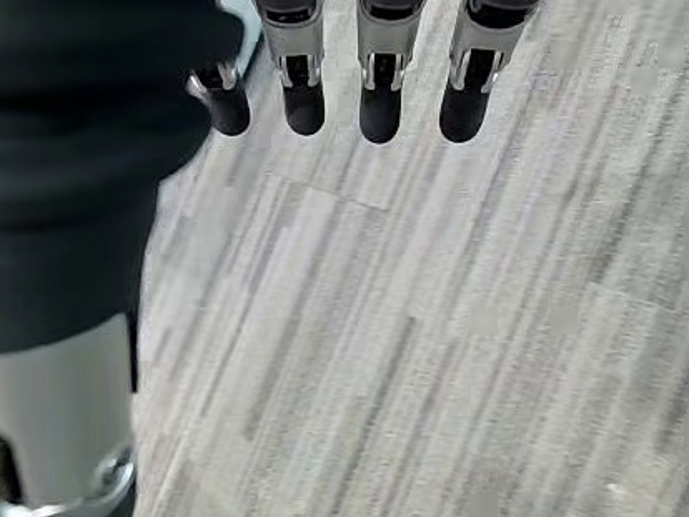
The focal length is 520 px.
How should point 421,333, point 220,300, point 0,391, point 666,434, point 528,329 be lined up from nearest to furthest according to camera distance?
point 0,391
point 666,434
point 528,329
point 421,333
point 220,300

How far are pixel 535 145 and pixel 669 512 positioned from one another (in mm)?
424

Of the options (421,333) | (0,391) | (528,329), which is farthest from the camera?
(421,333)

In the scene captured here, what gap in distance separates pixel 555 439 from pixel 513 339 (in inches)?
4.59

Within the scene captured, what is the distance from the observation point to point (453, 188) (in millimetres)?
721

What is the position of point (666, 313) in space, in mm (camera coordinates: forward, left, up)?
(547, -332, -57)

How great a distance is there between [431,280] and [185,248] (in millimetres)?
570

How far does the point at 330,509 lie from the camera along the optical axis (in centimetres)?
74.1

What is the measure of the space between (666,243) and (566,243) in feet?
0.325

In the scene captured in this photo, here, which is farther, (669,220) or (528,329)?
(528,329)

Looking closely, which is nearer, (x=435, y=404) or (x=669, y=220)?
(x=669, y=220)

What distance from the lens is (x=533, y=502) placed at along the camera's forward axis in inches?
23.08

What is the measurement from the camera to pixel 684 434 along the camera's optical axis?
51.8 centimetres

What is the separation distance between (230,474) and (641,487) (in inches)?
23.75

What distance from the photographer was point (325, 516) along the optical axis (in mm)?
743

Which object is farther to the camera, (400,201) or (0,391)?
(400,201)

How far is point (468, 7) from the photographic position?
12.3 centimetres

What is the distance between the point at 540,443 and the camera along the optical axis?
0.593m

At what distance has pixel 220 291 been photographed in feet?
3.187

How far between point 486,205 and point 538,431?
282mm

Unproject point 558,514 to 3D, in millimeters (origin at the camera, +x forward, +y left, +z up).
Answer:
(569, -229, -275)

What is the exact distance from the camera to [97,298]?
0.065 metres

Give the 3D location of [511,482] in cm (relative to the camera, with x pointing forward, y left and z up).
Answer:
(60.3, -19.0, -25.5)
